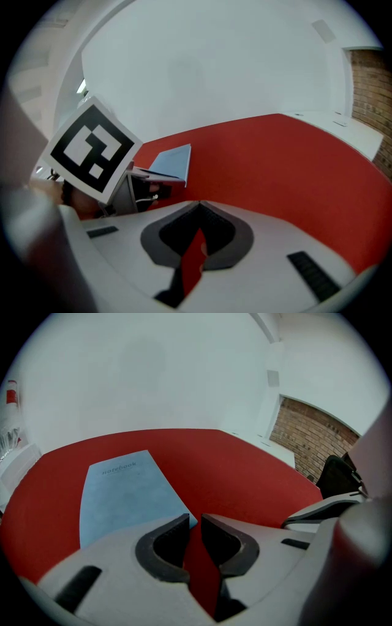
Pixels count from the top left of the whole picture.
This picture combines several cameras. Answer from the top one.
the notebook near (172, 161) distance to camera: 31.5 centimetres
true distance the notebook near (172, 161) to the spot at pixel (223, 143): 19.8 centimetres
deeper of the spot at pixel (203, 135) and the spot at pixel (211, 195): the spot at pixel (203, 135)
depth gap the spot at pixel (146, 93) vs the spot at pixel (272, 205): 41.3 centimetres
